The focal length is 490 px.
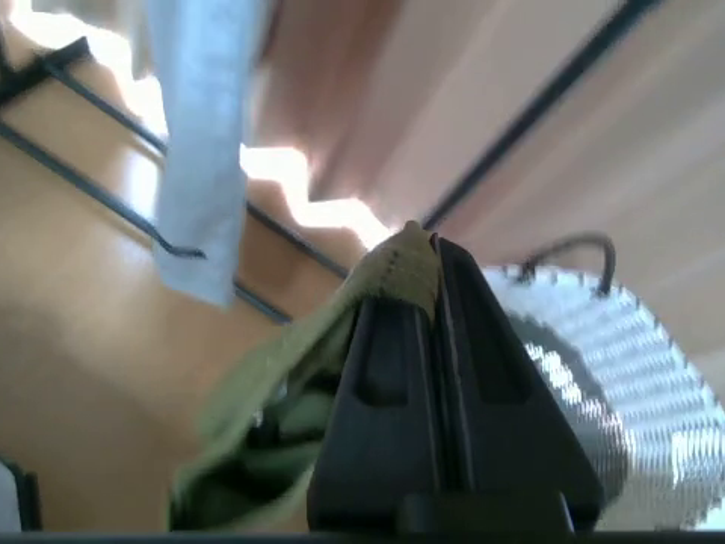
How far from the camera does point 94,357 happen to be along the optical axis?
748 mm

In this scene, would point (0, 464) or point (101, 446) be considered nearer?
point (0, 464)

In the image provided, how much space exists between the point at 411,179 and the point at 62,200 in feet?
1.955

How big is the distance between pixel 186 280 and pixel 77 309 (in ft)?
0.755

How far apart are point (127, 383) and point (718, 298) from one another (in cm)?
89.3

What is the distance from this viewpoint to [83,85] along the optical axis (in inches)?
35.25

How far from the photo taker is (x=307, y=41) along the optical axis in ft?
2.612

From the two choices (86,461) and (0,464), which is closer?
(0,464)

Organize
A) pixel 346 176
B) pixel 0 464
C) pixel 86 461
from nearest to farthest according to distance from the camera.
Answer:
1. pixel 0 464
2. pixel 86 461
3. pixel 346 176

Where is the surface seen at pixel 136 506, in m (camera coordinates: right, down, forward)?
(-0.316, 0.331, 0.698)

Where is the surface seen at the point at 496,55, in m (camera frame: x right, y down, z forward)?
(0.192, -0.308, 0.685)

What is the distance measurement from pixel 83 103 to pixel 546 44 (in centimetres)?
77.8

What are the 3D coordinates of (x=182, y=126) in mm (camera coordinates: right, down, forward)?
(-172, -140, 477)

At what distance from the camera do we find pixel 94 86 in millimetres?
903

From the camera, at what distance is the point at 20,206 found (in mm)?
789

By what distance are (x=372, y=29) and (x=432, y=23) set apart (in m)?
0.097

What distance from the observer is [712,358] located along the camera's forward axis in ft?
2.521

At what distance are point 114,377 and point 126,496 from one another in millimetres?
170

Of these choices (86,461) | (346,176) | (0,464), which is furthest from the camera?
(346,176)

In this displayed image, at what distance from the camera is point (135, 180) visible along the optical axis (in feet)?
2.840

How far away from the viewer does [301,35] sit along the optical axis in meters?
0.794

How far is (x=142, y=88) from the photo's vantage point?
0.944 m

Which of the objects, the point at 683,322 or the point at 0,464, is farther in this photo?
the point at 683,322
